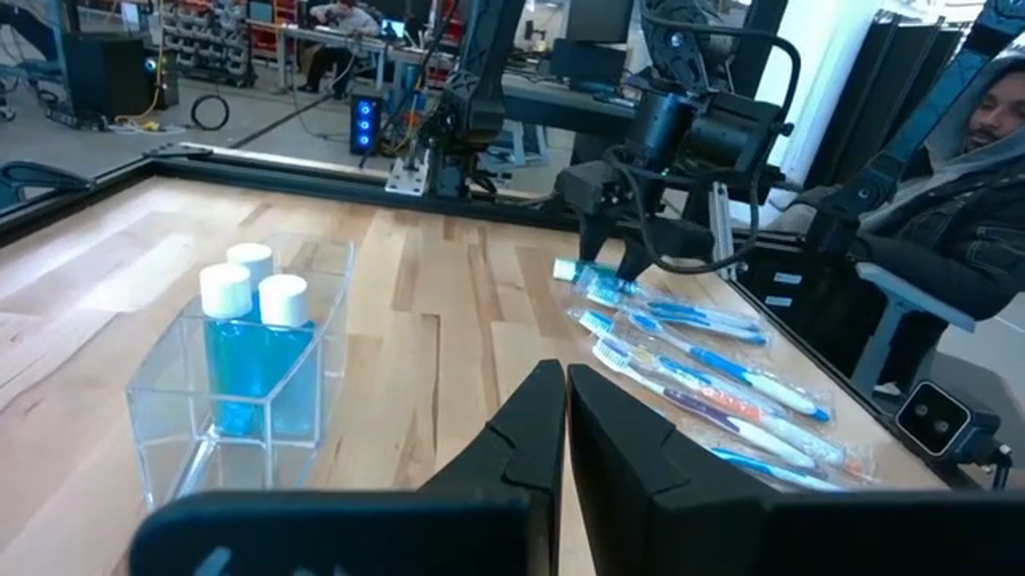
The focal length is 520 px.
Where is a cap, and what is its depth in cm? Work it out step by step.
Position in the image: (226, 293)
Opposite edges: (223, 264), (227, 318)
Apparent size = √((227 − 223)² + (318 − 264)²) = 54 px
True size ≈ 2.8 cm
Depth = focal length × true size ÷ apparent size = 520 × 2.8 ÷ 54 = 27.0 cm
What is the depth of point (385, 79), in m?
3.907
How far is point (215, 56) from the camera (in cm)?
382.8
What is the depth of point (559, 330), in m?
0.481
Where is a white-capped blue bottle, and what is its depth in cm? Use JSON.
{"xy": [290, 338], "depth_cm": 26.6}
